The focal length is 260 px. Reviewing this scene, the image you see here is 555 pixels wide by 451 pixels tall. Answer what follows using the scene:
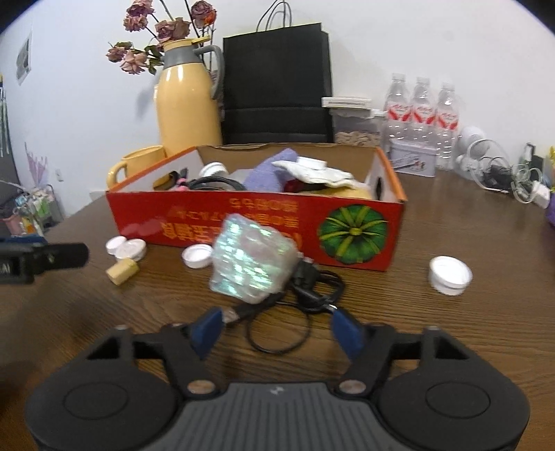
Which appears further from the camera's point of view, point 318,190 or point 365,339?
point 318,190

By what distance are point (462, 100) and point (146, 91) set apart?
98.2cm

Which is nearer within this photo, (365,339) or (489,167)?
(365,339)

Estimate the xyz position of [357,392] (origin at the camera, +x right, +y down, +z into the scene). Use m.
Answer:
(0.019, 0.035, 0.054)

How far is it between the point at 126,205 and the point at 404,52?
26.34 inches

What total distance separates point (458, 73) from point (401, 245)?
1.807ft

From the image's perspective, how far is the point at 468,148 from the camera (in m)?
0.44

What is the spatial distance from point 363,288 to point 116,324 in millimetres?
216

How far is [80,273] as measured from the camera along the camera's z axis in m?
0.25

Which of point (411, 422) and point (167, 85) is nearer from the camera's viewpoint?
point (411, 422)

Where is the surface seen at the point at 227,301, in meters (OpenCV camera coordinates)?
(-0.041, 0.043, 0.206)

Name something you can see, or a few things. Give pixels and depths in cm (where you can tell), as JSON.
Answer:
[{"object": "iridescent wrapped packet", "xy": [251, 256], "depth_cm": 17.8}, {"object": "red cardboard box", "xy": [266, 213], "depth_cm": 22.0}, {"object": "small wooden block", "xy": [122, 270], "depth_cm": 22.8}, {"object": "black cable", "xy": [305, 288]}]

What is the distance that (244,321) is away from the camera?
7.40 inches

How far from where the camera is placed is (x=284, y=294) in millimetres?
207

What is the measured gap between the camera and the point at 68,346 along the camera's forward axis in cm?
16.0

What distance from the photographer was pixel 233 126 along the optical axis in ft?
1.91

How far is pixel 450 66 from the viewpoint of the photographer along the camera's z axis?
40.2 centimetres

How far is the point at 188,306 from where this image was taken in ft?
0.67
